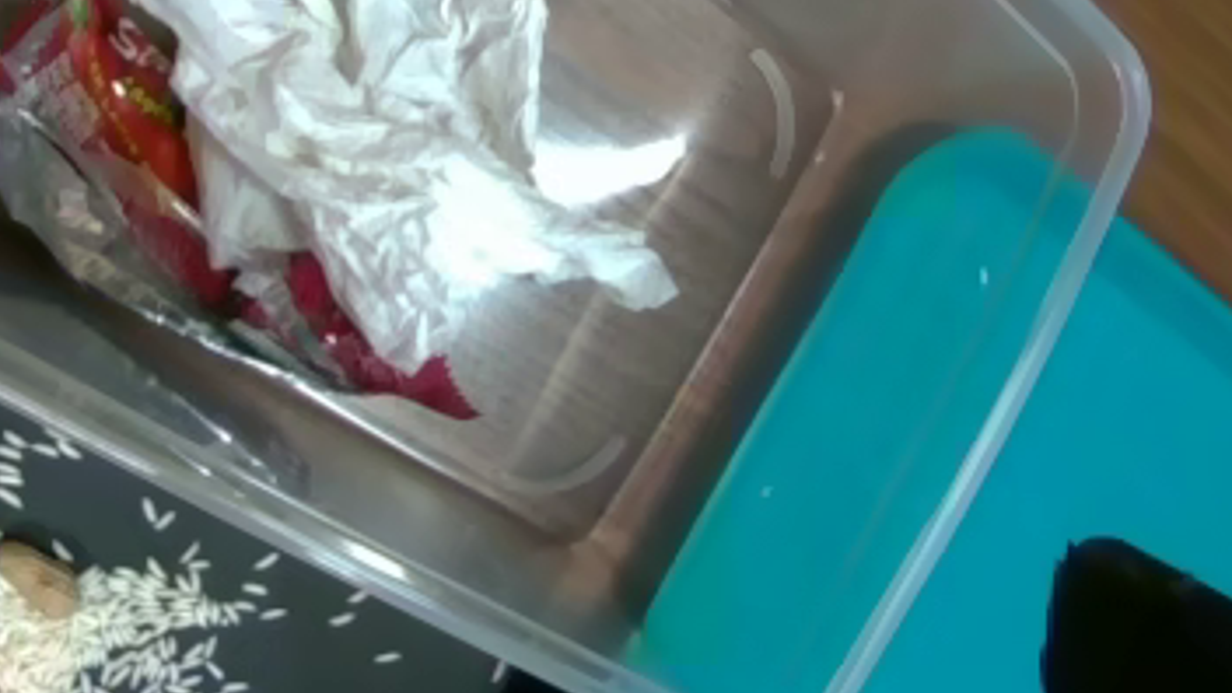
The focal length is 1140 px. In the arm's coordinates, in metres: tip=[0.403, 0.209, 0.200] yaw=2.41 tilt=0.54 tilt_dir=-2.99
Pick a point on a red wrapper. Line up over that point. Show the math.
Red wrapper: pixel (120, 103)
Spot straight below the gripper: (222, 292)
Error right in the image ≈ -0.022 m
Error up in the image ≈ 0.043 m
Image right, in the arm's axes = (cos(yaw), sin(yaw)) = (cos(2.41), sin(2.41)) = (-0.744, 0.668)
Image up, in the arm's axes = (-sin(yaw), cos(yaw)) = (-0.668, -0.744)
Move = error right · image right + error up · image up = -0.022 · (-0.744, 0.668) + 0.043 · (-0.668, -0.744) = (-0.012, -0.047) m
New position = tip + move = (0.403, 0.209) + (-0.012, -0.047) = (0.391, 0.162) m
Length of the move = √((-0.012)² + (-0.047)²) = 0.049 m
Lined up before moving (within 0.02 m)? 0.049 ≥ 0.02, so no
